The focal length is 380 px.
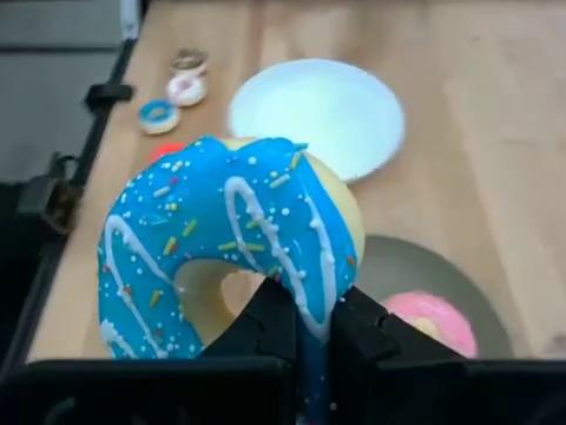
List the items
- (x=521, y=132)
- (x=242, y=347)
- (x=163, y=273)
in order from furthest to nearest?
(x=521, y=132), (x=163, y=273), (x=242, y=347)

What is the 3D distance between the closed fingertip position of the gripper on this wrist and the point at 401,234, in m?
0.287

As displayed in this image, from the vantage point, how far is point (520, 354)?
1.040 ft

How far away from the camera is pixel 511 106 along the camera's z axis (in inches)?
18.45

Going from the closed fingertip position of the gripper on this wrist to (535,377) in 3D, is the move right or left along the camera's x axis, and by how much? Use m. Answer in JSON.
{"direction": "right", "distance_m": 0.017}

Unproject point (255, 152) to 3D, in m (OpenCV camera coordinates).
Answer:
(-0.007, -0.014, 0.089)

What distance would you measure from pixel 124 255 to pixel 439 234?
0.337 m

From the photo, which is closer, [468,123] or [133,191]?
[133,191]

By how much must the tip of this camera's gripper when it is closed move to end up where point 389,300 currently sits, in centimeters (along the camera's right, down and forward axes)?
(8.0, 5.1, 20.0)

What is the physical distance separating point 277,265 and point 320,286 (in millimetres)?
10

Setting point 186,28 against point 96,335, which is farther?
point 186,28

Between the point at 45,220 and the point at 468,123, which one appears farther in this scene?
the point at 468,123

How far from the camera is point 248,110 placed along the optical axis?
43.6cm

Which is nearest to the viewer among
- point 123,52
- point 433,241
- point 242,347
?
point 242,347

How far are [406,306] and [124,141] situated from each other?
0.347 metres

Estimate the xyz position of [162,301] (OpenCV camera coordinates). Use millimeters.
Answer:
(-32, 24, 100)

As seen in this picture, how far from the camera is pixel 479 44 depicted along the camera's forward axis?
0.533 meters

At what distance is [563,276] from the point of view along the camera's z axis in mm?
354

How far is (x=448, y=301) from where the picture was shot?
0.324m

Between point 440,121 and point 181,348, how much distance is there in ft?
1.436

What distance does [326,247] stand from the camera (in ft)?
0.269

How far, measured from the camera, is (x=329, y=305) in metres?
0.078

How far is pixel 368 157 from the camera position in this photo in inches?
15.95

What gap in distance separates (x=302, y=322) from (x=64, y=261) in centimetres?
34.7

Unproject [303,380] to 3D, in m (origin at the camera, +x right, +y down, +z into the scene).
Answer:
(0.004, 0.035, 0.079)

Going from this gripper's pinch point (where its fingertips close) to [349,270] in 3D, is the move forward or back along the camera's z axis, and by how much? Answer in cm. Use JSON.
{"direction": "back", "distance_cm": 2.5}

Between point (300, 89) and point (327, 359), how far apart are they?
0.425 metres
